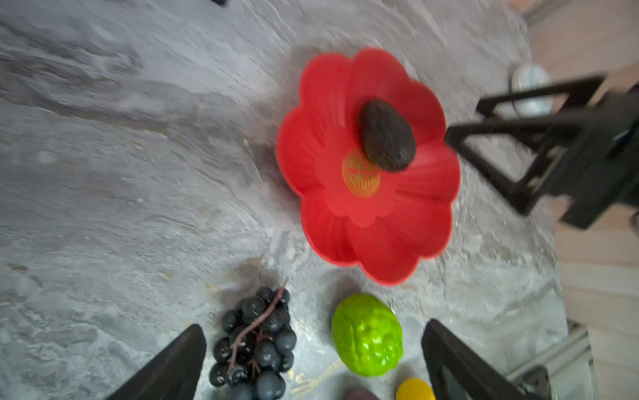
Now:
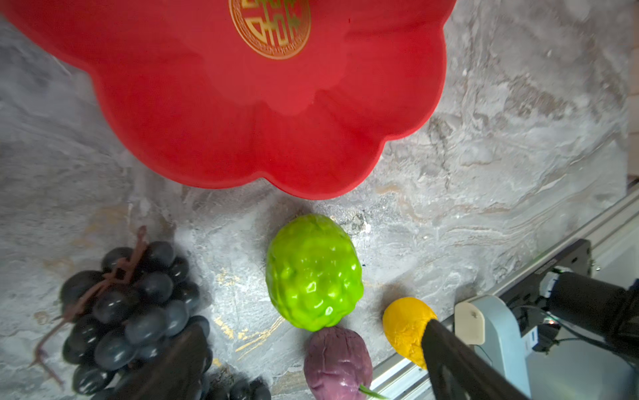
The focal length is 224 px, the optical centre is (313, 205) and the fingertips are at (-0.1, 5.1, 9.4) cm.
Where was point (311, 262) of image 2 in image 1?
[379, 323]
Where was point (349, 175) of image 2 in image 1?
[398, 273]
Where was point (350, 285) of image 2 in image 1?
[398, 346]
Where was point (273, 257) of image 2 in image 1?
[347, 316]
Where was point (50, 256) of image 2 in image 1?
[210, 281]
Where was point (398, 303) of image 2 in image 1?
[409, 382]
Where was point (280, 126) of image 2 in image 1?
[356, 232]
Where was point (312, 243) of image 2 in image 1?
[378, 311]
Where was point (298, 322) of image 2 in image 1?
[362, 366]
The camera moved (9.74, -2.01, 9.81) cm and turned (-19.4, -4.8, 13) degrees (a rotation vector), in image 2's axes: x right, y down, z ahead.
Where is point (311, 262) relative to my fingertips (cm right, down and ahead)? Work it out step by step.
Same point in image 1: (379, 323)
Lens distortion: small
Corrected for the turn = (379, 323) rotated by (19.4, 4.8, -13) degrees = (408, 223)
Shift in x = 408 - 311 = 97 px
Pixels from centre = 408 - 313 = 95 px
Depth = (focal length * move right - pixels from centre * move ahead) / shift = (224 * 9.74 - 95 * 9.81) / 97 = (2181.76 - 931.95) / 97 = 1249.81 / 97 = 12.9 cm
Right of the camera: about -0.1 cm
Down from the camera: about 3.1 cm
From the fingertips = (right, down, depth) - fingertips = (-0.1, 3.1, 12.9) - (-0.1, 5.1, 9.4) = (0.0, -2.0, 3.5) cm
Would closing now pinch that exact spot? no
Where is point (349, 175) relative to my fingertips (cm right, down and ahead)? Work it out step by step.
Same point in image 1: (398, 273)
Lens distortion: small
Corrected for the turn = (398, 273) rotated by (19.4, 4.8, -13) degrees = (422, 174)
Shift in x = 422 - 349 = 73 px
Pixels from centre = 422 - 313 = 109 px
Depth = (focal length * move right - pixels from centre * move ahead) / shift = (224 * 9.74 - 109 * 9.81) / 73 = (2181.76 - 1069.29) / 73 = 1112.47 / 73 = 15.2 cm
Right of the camera = (x - centre x) * depth / focal length = (349 - 313) * 15.2 / 224 = 2.4 cm
Down from the camera = (y - centre y) * depth / focal length = (175 - 205) * 15.2 / 224 = -2.0 cm
From the fingertips = (right, down, depth) - fingertips = (2.4, -2.0, 15.2) - (-0.1, 5.1, 9.4) = (2.5, -7.1, 5.8) cm
Would closing now pinch that exact spot? no
